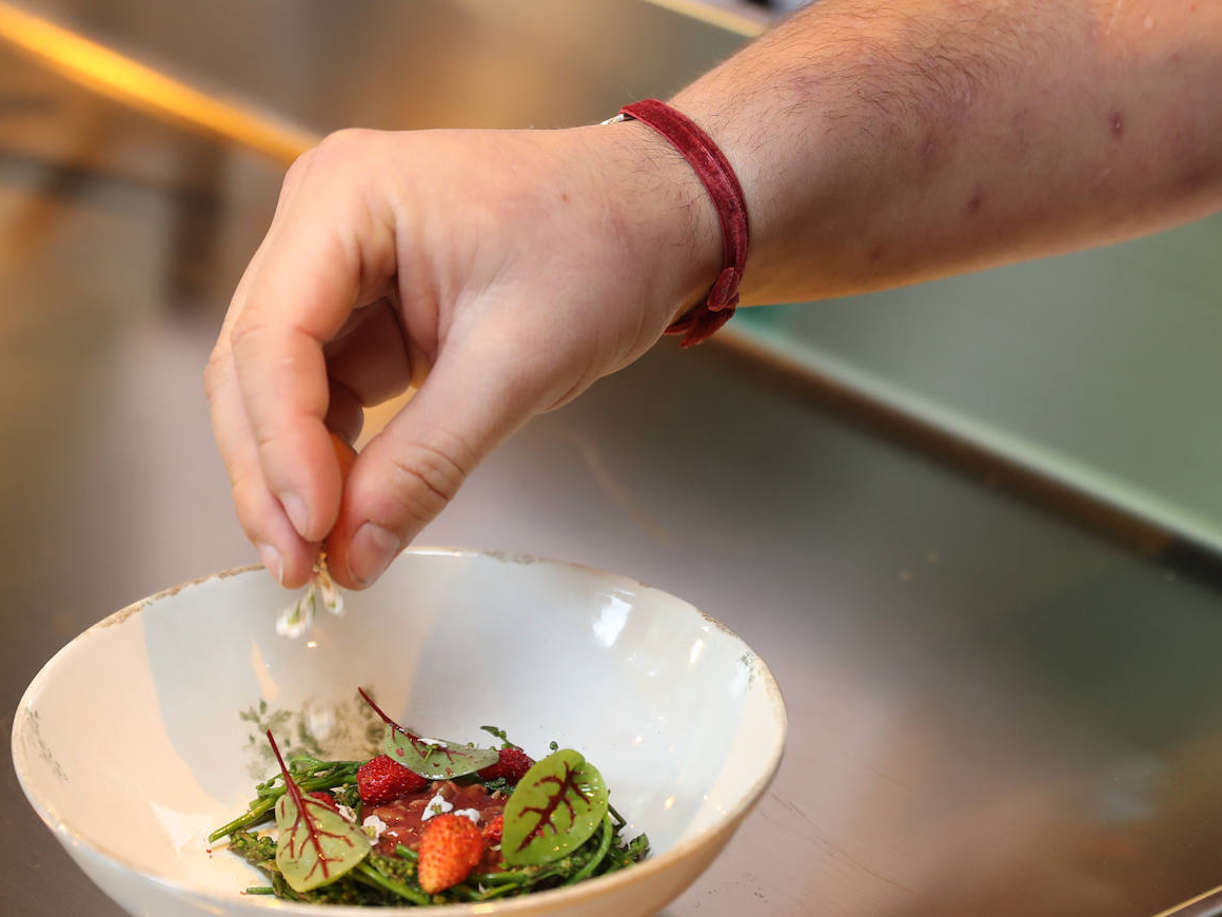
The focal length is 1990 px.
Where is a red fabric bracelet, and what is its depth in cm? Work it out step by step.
Location: (725, 208)
Edge pixels: (675, 109), (725, 320)
Size in pixels = √((725 - 675)² + (320 - 109)²) = 217 px
Real size ≈ 6.8 cm
Depth = focal length × real size / size in pixels = 1990 × 6.8 / 217 = 62.4 cm
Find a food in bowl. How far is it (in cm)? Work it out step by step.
Location: (431, 824)
Edge pixels: (210, 837), (644, 837)
Size in pixels = 644 - 210 = 434 px
Real size ≈ 12.1 cm
Depth = focal length × real size / size in pixels = 1990 × 12.1 / 434 = 55.5 cm
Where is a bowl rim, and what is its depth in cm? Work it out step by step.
Location: (438, 911)
Edge pixels: (21, 783), (768, 783)
Size in pixels = 768 - 21 = 747 px
Real size ≈ 18.2 cm
Depth = focal length × real size / size in pixels = 1990 × 18.2 / 747 = 48.5 cm
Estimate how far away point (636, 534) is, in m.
0.807
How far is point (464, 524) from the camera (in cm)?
80.5
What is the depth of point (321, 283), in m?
0.556
